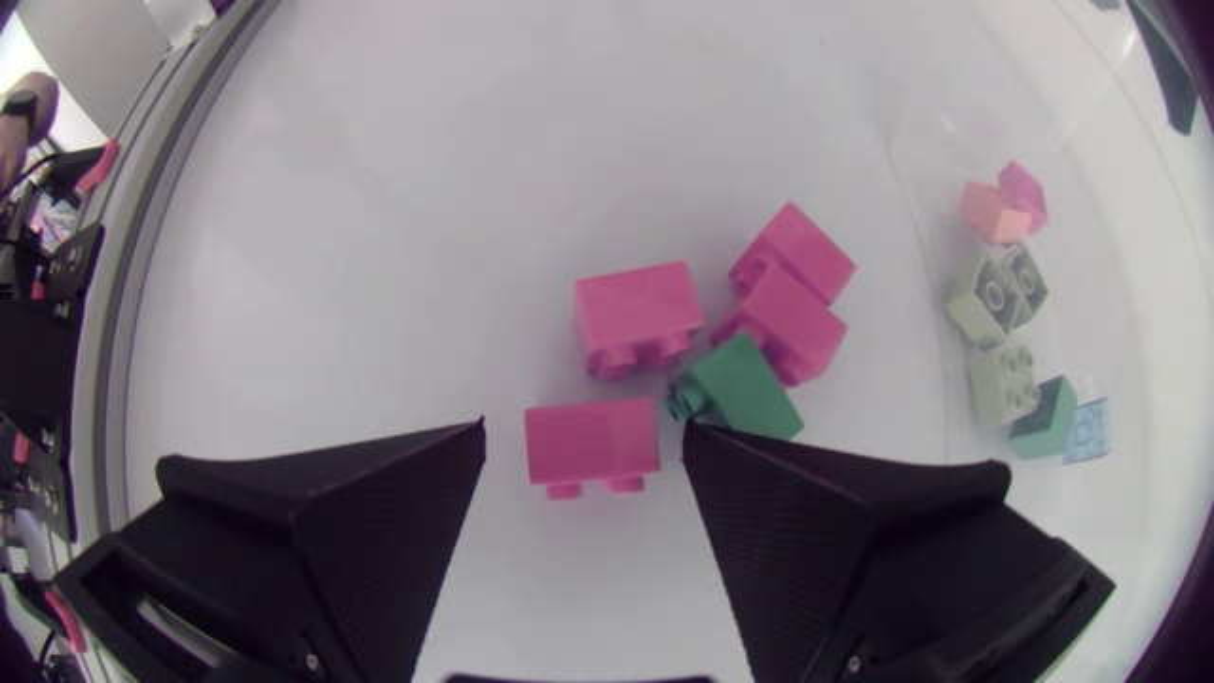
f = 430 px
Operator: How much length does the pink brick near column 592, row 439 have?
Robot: Looks like 32 millimeters.
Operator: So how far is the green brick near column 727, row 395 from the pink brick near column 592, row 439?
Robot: It's about 36 millimeters.
